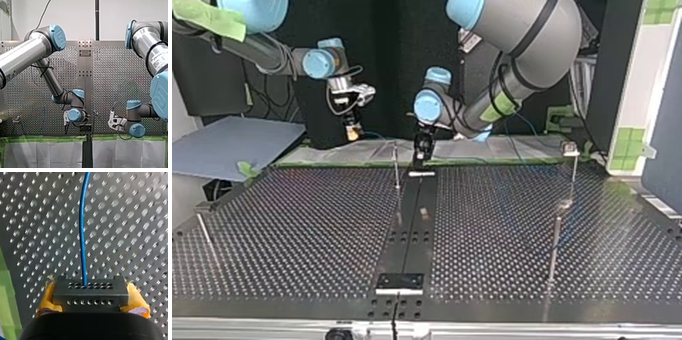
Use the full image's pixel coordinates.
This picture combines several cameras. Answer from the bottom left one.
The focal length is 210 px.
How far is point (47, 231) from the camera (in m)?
0.328
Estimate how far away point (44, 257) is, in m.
0.341
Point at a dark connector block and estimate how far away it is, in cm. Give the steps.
Position in the image: (90, 301)
Opposite edges: (52, 292), (127, 294)
Apparent size = √((127 - 52)² + (294 - 292)²) = 75 px
True size ≈ 4.1 cm
Depth = focal length × true size / apparent size = 210 × 4.1 / 75 = 11.5 cm
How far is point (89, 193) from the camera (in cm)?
30.3
